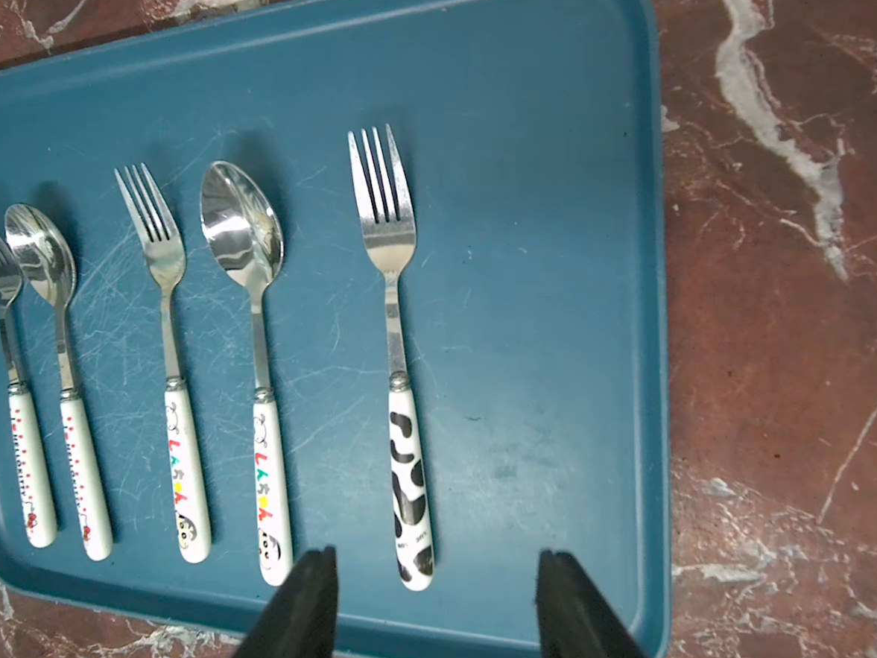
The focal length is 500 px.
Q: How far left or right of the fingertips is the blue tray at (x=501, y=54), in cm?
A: 2.4 cm right.
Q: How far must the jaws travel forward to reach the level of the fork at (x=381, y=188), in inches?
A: Around 5.7 in.
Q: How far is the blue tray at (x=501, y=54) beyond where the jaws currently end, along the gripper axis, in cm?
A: Around 14.9 cm.
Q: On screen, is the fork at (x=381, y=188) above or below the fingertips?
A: Above.
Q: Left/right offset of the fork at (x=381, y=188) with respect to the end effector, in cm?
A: 2.3 cm left.
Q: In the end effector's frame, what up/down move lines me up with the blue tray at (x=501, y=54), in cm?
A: 7.8 cm up.
